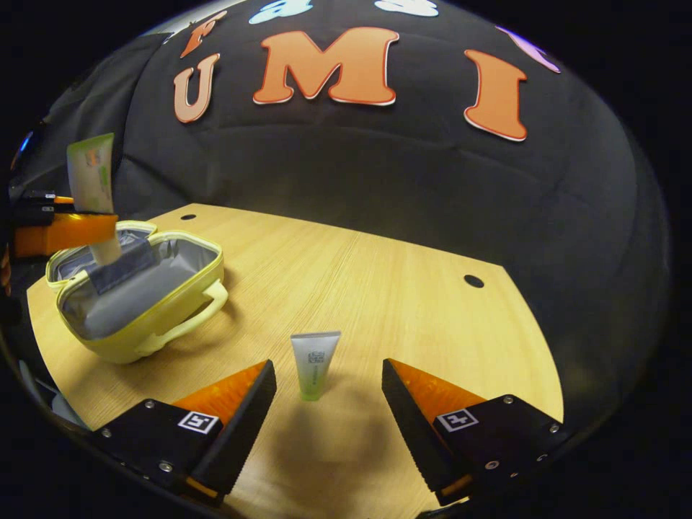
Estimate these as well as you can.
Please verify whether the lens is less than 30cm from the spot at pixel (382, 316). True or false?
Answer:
false
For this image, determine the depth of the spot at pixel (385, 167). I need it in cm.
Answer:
51.9
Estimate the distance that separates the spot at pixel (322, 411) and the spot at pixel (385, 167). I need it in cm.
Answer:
55.5
